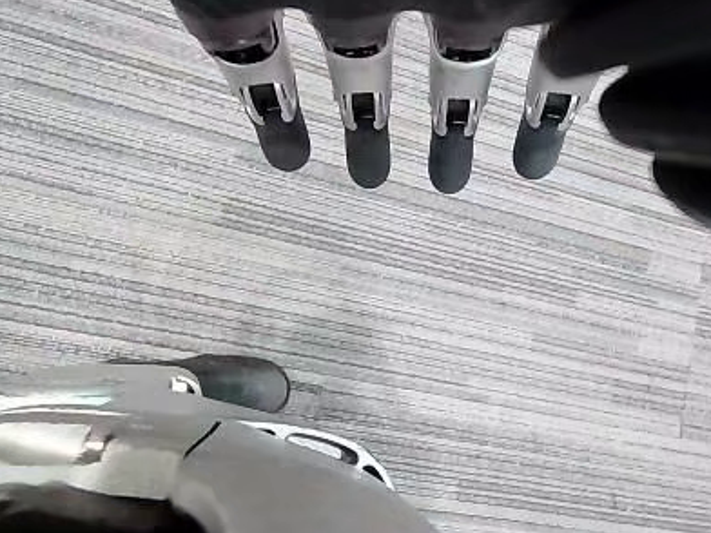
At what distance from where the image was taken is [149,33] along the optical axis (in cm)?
62.0

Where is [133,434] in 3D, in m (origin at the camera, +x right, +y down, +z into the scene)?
(-0.067, 0.052, 0.177)

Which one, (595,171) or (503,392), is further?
(595,171)

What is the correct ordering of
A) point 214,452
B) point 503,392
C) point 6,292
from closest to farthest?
point 214,452 → point 6,292 → point 503,392

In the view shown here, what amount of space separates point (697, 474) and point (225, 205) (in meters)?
0.662

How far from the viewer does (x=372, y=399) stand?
600mm

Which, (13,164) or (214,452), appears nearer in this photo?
(214,452)

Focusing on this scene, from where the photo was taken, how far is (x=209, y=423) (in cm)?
18.4

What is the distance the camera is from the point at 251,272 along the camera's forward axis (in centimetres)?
59.9

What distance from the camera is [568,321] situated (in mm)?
646

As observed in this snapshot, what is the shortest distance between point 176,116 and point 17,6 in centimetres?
17.4

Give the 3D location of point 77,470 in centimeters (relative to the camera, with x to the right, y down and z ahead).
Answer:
(-7.8, 5.9, 16.6)

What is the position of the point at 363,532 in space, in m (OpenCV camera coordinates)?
(0.002, 0.058, 0.118)

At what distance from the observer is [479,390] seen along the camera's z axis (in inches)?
24.37

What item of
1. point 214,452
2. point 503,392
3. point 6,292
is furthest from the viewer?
point 503,392

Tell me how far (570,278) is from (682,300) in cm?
16.7

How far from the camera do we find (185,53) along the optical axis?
62.2 cm

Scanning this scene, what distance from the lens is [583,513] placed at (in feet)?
2.022

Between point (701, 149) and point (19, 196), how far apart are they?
0.629 metres

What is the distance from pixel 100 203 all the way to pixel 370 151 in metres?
0.488

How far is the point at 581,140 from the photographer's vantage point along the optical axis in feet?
2.221

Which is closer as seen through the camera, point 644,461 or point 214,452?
point 214,452

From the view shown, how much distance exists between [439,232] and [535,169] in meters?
0.472
